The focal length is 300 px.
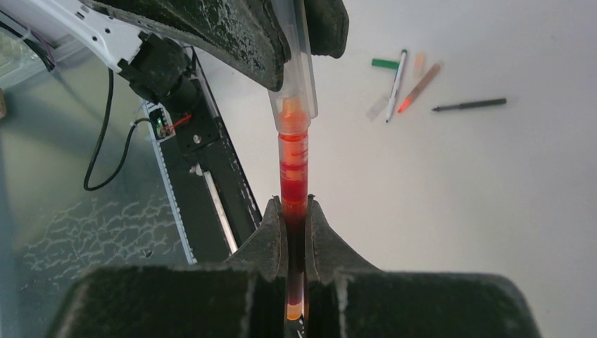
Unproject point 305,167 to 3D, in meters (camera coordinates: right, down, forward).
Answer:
(0.001, -0.001, 0.105)

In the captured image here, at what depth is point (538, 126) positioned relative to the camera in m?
0.429

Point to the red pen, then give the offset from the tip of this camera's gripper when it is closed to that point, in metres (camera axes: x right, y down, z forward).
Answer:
(293, 165), offset (-0.001, -0.018, -0.047)

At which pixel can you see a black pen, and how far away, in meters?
(469, 105), 0.454 meters

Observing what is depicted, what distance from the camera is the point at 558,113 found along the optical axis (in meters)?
0.430

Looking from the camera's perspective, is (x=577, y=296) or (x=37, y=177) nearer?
(x=577, y=296)

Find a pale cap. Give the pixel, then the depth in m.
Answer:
(376,107), 0.483 m

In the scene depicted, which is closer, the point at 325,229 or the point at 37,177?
the point at 325,229

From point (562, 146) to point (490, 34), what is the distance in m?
0.207

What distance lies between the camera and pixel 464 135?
445 millimetres

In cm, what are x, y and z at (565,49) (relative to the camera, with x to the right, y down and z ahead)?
(40.1, -18.1, 45.6)

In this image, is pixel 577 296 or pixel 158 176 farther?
pixel 158 176

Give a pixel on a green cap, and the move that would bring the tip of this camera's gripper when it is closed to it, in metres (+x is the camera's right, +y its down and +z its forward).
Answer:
(385, 64), offset (0.141, -0.190, 0.349)

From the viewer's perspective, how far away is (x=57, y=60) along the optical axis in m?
0.650

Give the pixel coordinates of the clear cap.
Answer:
(294, 84)

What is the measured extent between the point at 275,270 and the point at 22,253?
0.671 metres

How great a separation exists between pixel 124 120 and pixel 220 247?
316 mm

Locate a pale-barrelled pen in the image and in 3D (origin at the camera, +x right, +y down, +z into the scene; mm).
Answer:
(396, 84), at (151, -134, 481)

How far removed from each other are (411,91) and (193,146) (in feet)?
1.211

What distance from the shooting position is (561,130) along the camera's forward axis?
1.386 ft

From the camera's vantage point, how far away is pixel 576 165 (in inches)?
15.97

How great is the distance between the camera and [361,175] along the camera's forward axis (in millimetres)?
456

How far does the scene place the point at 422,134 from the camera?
18.01 inches
